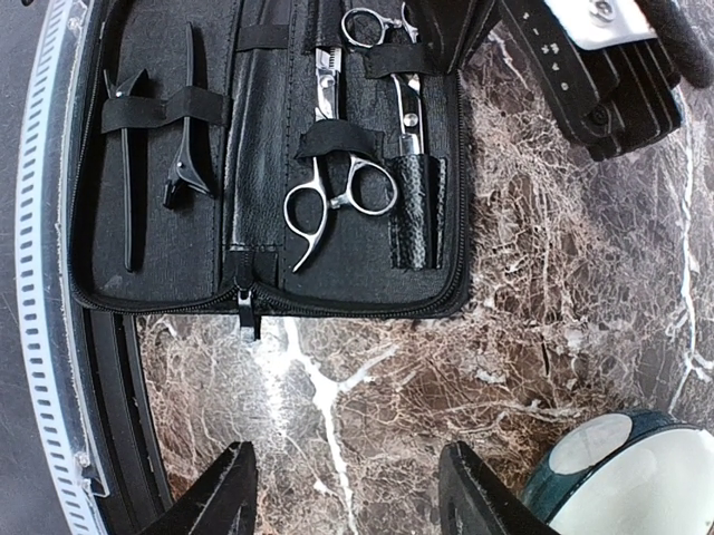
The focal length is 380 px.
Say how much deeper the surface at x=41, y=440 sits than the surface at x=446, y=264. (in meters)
0.040
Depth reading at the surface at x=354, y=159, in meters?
0.177
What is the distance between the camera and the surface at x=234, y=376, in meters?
0.196
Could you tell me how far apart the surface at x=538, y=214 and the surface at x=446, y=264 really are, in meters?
0.057
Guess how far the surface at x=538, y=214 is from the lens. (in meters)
0.177
